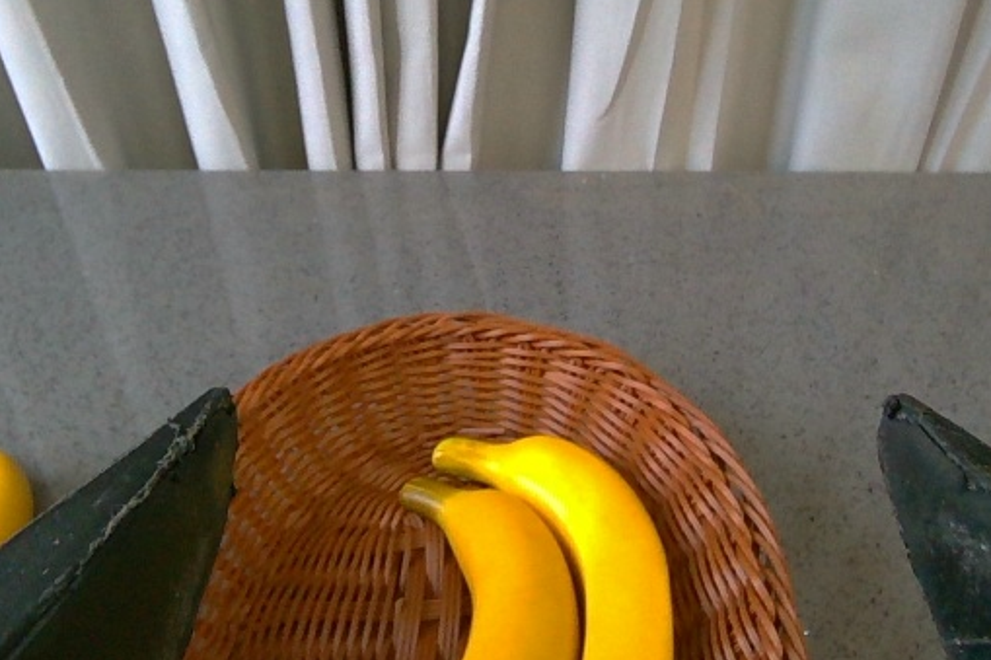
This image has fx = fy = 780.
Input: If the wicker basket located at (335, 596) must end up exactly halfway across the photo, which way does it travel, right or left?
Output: Right.
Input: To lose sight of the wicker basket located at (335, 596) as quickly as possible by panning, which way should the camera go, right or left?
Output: Right.
